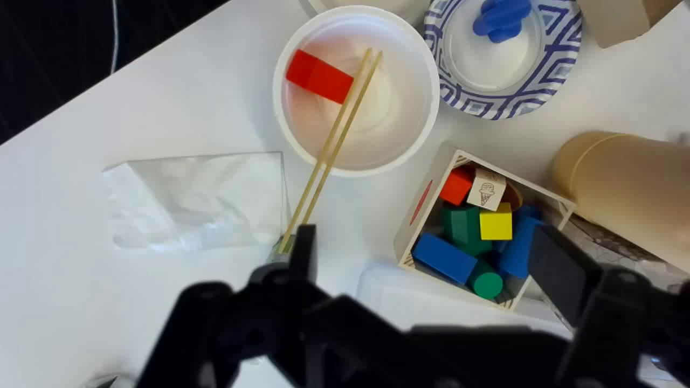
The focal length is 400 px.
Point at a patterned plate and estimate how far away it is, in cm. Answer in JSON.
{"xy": [506, 103], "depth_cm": 40.1}
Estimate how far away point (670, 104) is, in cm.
42.0
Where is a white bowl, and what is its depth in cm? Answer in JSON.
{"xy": [351, 28], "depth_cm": 37.5}
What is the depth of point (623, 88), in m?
0.417
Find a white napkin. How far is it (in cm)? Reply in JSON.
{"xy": [197, 202], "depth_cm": 45.9}
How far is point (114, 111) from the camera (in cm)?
43.3
